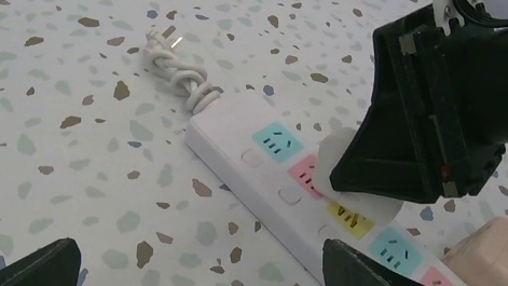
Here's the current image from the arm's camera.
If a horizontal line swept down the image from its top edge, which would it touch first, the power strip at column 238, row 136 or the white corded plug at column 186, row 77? the white corded plug
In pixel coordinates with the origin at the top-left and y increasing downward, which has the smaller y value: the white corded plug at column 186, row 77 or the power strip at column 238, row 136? the white corded plug
